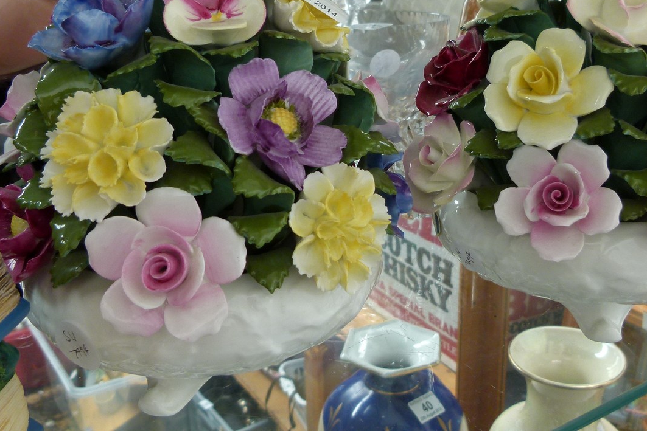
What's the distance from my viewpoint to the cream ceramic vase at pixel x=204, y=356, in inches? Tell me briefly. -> Depth: 14 inches.
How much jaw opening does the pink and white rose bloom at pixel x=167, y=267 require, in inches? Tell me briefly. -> Something like 2 inches.
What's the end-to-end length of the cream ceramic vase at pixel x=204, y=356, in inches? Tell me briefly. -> About 5 inches.
